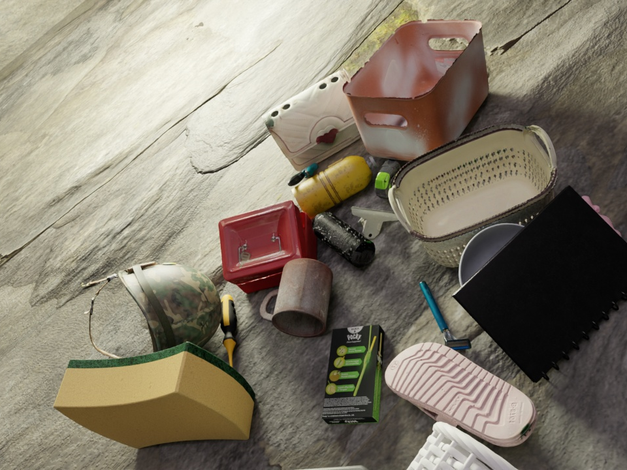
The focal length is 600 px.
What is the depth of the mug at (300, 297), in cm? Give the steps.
Edge pixels: (300, 258), (299, 337)
Physical span across the line of sight ≈ 13.3 cm
Span in the image = √((300 − 299)² + (337 − 258)²) = 79 px
Distance from the camera = focal length × physical span / span in the image = 600 × 13.3 / 79 = 101.0 cm
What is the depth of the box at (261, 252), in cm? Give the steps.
Edge pixels: (221, 266), (317, 239)
Physical span across the line of sight ≈ 18.3 cm
Span in the image = √((317 − 221)² + (266 − 239)²) = 100 px
Distance from the camera = focal length × physical span / span in the image = 600 × 18.3 / 100 = 109.8 cm
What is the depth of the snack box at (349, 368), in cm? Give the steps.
Edge pixels: (357, 326), (350, 423)
Physical span across the line of sight ≈ 15.0 cm
Span in the image = √((357 − 350)² + (423 − 326)²) = 97 px
Distance from the camera = focal length × physical span / span in the image = 600 × 15.0 / 97 = 92.8 cm
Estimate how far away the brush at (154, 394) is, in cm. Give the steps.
Edge pixels: (53, 407), (253, 391)
Physical span across the line of sight ≈ 30.9 cm
Span in the image = √((253 − 53)² + (407 − 391)²) = 201 px
Distance from the camera = focal length × physical span / span in the image = 600 × 30.9 / 201 = 92.2 cm
